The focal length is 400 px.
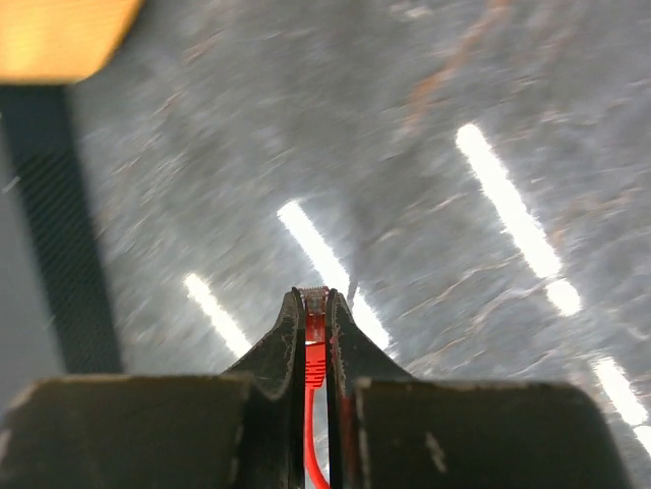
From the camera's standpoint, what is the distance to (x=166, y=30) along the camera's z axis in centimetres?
18.8

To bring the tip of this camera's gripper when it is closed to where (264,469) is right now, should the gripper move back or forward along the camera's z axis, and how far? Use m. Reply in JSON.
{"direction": "back", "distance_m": 0.107}

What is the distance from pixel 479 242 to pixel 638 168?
0.225 ft

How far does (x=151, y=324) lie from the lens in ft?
0.821

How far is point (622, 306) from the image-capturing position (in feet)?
0.595

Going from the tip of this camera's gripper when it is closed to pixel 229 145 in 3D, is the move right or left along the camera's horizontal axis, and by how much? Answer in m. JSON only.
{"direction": "left", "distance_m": 0.046}

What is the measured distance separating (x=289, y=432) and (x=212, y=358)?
0.695 feet

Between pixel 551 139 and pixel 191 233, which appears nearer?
pixel 551 139

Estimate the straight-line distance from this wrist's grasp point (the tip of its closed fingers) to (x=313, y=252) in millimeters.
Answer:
62

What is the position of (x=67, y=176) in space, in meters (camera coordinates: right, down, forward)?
(-0.137, -0.037, 0.211)

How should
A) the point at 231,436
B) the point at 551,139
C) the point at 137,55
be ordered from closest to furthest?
1. the point at 231,436
2. the point at 551,139
3. the point at 137,55

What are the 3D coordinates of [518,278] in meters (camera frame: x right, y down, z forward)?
(0.093, 0.016, 0.188)

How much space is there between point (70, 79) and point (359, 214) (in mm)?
149

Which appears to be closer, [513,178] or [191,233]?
[513,178]

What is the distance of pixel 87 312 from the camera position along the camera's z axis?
233 mm

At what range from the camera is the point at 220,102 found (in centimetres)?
19.3

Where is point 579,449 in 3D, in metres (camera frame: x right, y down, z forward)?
(0.020, 0.016, 0.031)

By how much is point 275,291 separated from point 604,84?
177mm

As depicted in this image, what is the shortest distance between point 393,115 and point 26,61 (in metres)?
0.159

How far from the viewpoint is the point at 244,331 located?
0.235 meters

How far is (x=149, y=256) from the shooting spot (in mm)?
233

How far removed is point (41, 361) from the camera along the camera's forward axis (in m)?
0.221

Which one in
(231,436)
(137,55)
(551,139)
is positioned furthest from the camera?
(137,55)

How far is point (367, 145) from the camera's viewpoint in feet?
0.604

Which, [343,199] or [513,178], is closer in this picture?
[513,178]

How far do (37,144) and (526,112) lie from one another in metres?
0.227

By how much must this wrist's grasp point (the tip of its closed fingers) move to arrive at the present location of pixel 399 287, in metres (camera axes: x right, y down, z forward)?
(0.041, 0.001, 0.055)
